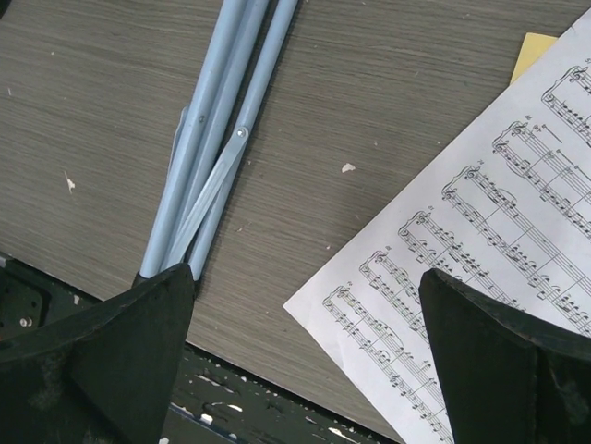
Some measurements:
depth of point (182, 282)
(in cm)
13.7 centimeters

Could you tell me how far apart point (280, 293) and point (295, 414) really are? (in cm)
10.3 centimeters

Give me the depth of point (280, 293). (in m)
0.330 meters

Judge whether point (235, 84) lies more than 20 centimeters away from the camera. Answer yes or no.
yes

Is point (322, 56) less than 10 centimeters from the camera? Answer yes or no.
no

